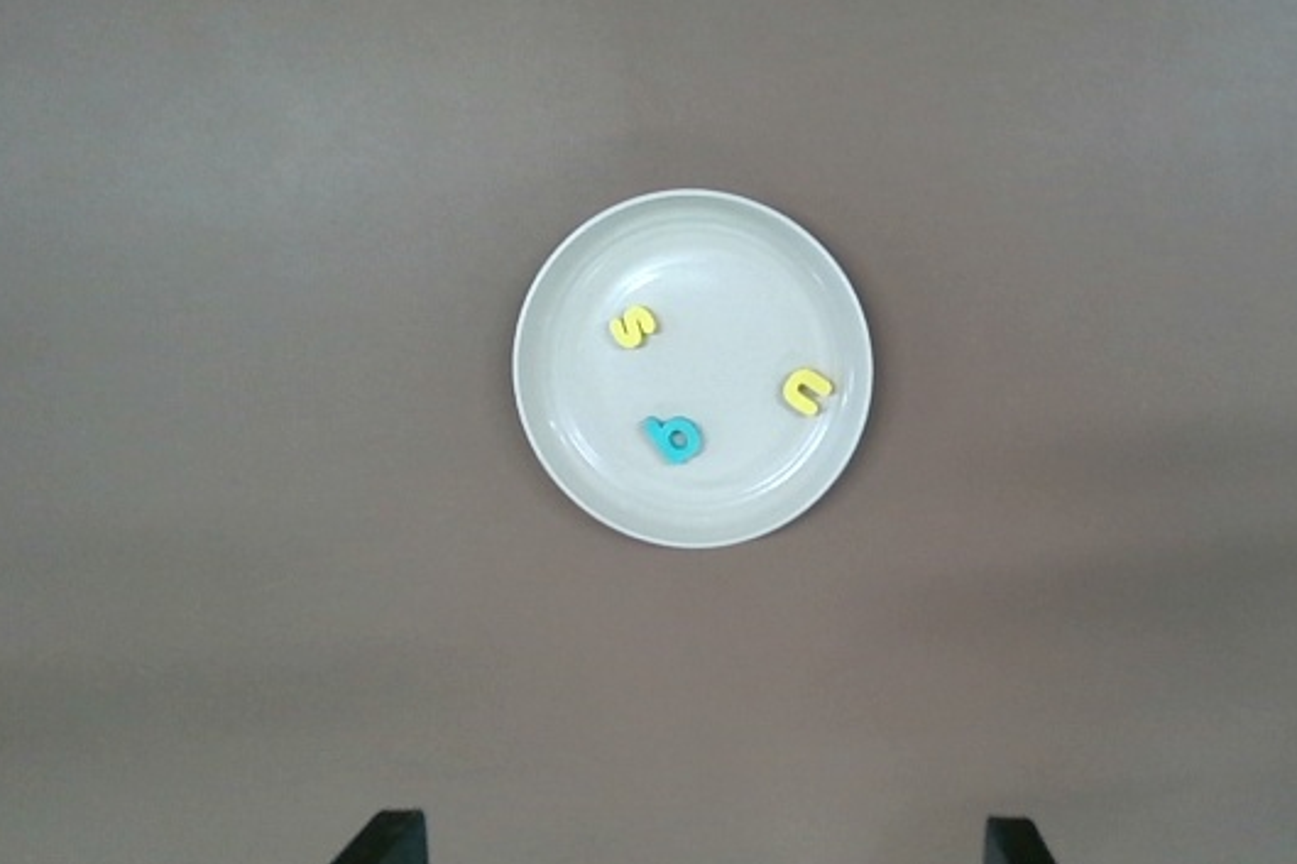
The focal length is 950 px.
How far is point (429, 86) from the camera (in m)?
0.510
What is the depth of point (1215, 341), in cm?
54.3
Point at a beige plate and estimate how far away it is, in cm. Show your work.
Location: (723, 490)
Endpoints: (532, 289), (854, 450)
Size in pixels = √((854 - 532)² + (450 - 289)²) = 360 px
Real size ≈ 19.9 cm
Depth = focal length · real size / size in pixels = 950 · 19.9 / 360 = 52.5 cm
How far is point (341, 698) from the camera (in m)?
0.600
